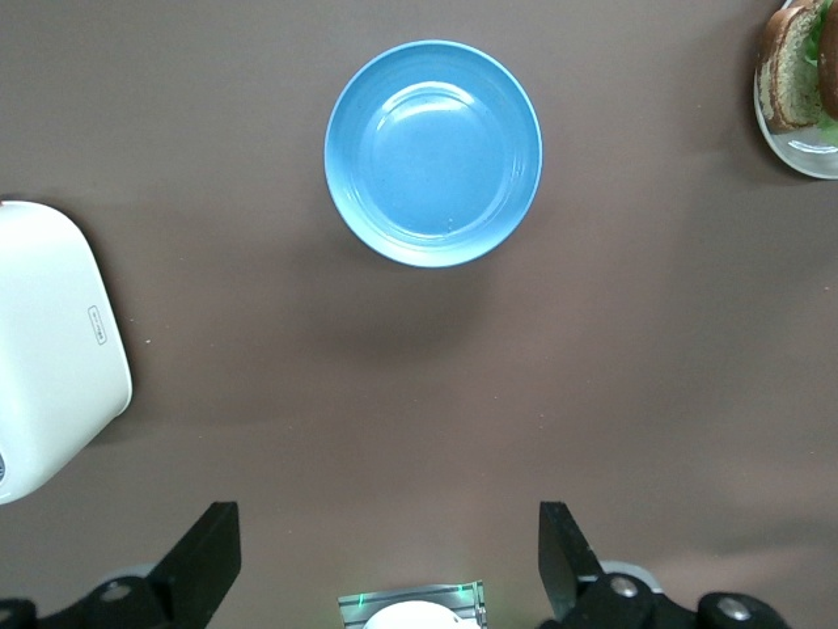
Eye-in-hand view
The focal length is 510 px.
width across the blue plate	19.6 centimeters
